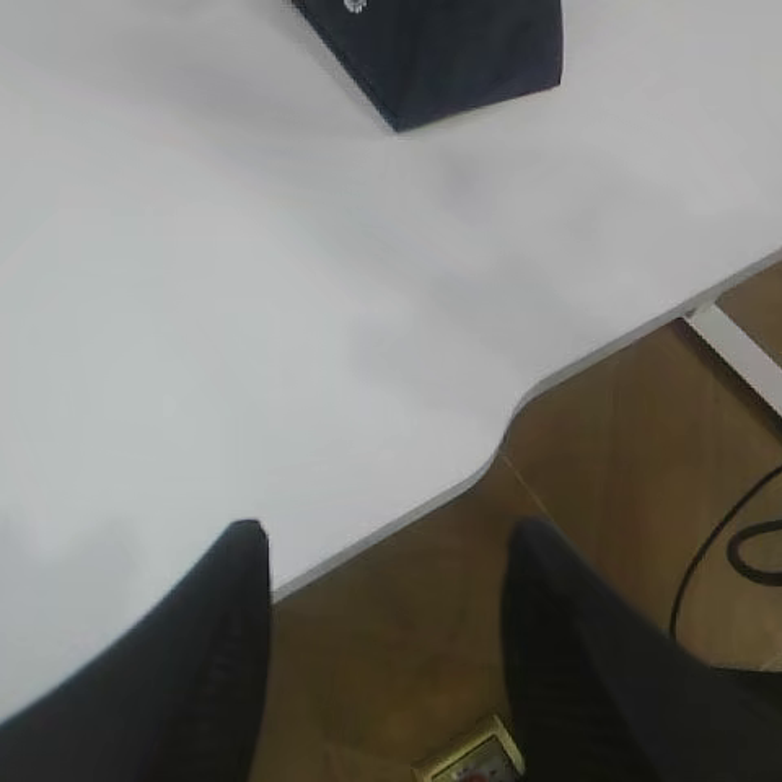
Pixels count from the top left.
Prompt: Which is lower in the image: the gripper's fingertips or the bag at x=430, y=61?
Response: The gripper's fingertips.

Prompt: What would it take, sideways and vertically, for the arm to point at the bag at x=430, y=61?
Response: 0.031 m right / 0.073 m up.

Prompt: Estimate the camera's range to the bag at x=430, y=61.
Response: 0.487 m.

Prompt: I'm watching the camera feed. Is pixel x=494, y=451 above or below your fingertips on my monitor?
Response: Above.

